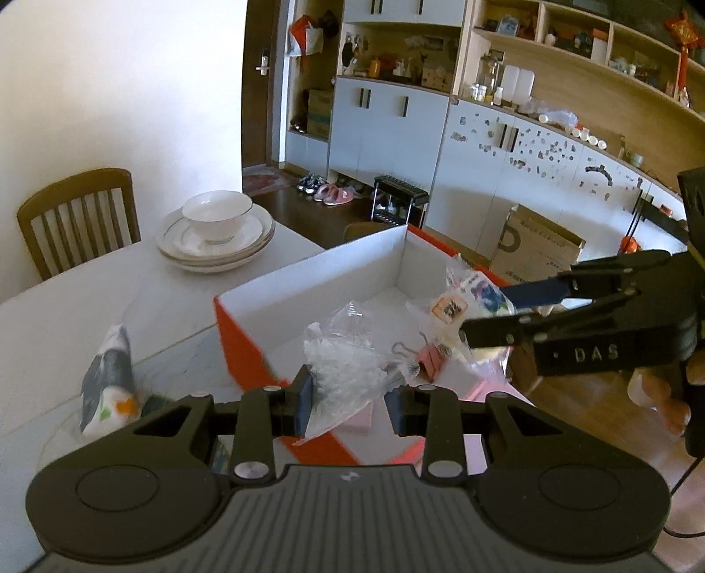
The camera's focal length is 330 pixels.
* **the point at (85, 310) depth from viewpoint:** 0.38 meters
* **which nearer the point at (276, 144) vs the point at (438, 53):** the point at (438, 53)
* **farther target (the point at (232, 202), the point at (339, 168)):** the point at (339, 168)
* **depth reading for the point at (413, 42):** 1.86 meters
